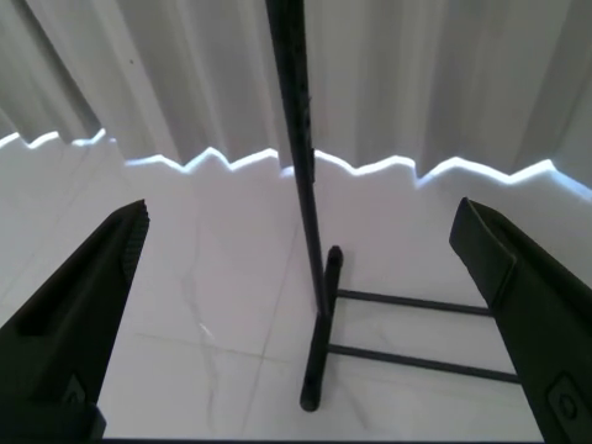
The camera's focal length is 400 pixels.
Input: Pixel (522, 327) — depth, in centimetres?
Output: roughly 17.1cm
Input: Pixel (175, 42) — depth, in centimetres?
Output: roughly 106.5cm
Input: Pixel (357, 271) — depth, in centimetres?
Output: roughly 100.9cm
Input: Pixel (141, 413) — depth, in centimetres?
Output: roughly 82.5cm
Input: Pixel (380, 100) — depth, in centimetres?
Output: roughly 108.9cm
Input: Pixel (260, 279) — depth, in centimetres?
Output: roughly 101.3cm
